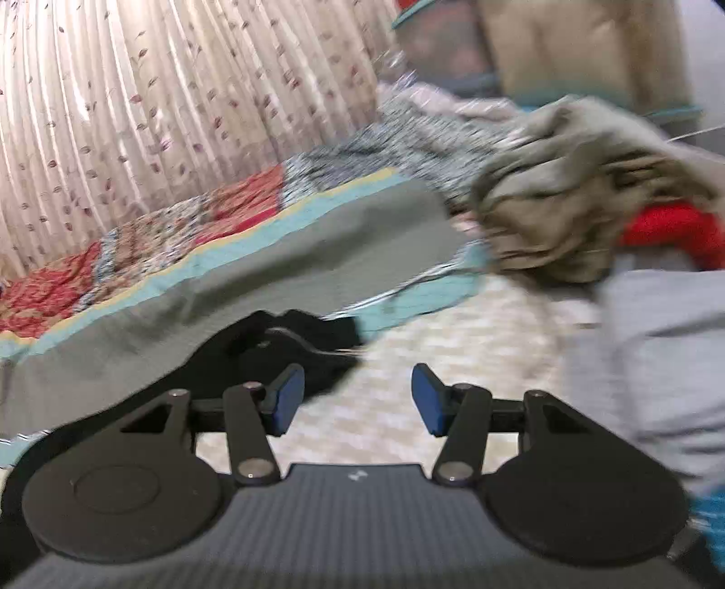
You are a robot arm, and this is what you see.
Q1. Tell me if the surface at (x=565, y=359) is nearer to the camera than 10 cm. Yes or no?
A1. no

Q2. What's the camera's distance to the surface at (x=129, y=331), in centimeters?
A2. 59.4 cm

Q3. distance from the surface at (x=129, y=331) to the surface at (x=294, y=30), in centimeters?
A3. 119.9 cm

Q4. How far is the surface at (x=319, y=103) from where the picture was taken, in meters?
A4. 1.189 m

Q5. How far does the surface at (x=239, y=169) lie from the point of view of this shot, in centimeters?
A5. 122.9 cm

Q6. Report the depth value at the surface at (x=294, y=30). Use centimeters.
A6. 101.1 cm

